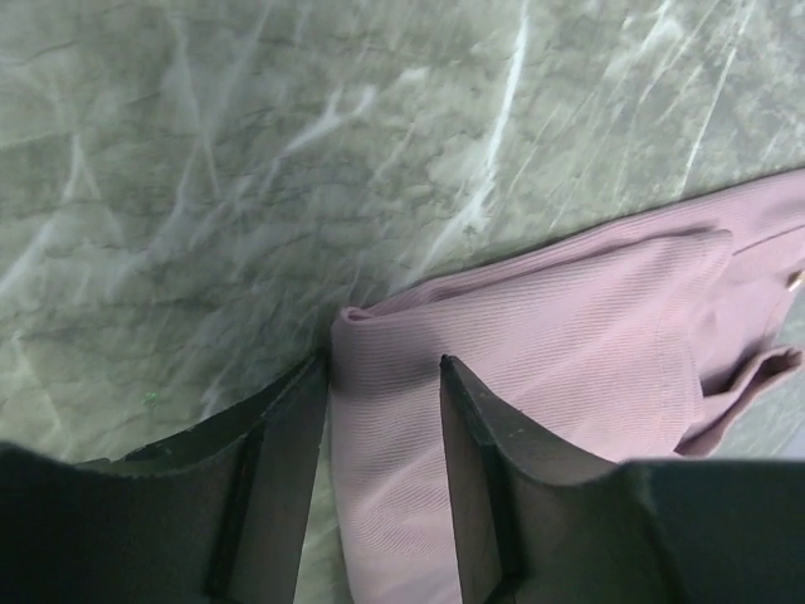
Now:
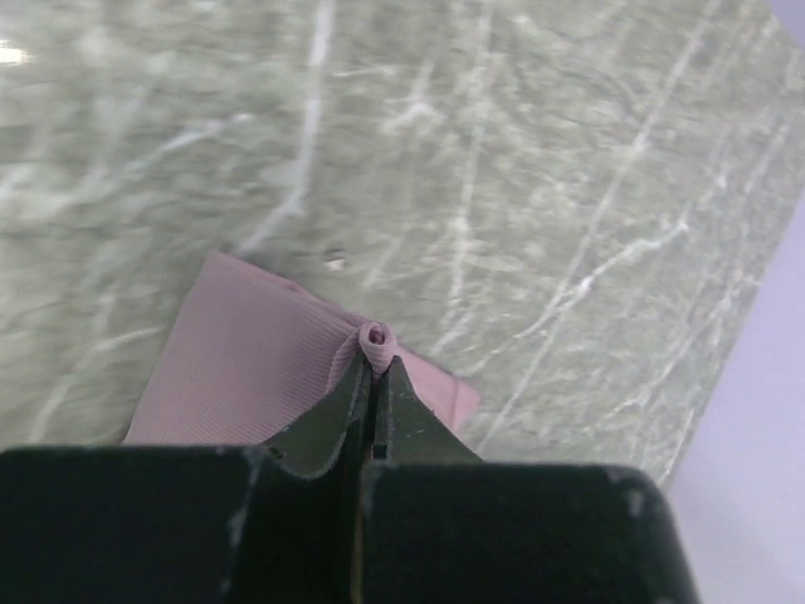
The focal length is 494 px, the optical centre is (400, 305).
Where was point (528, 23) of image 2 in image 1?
out of view
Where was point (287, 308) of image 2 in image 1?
hidden
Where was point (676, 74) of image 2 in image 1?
out of view
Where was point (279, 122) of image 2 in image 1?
[468, 77]
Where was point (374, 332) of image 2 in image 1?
moved
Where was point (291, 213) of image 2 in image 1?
[469, 224]
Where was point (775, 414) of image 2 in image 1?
out of view
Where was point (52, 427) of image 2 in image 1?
hidden
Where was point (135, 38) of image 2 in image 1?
out of view
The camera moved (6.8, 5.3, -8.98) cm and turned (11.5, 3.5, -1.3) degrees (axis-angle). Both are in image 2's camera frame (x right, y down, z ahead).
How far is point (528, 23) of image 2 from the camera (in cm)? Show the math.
In image 1: out of view, so can't triangulate
Depth ≈ 29.1 cm
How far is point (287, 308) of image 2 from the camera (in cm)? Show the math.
In image 1: hidden, so can't triangulate
Depth ≈ 18.6 cm
